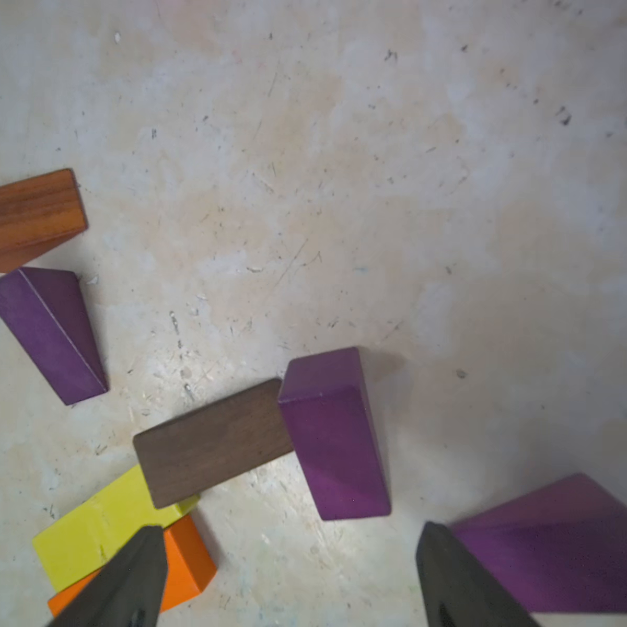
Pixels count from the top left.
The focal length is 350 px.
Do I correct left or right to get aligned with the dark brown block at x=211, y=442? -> Left.
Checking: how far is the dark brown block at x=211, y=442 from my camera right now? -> 14.5cm.
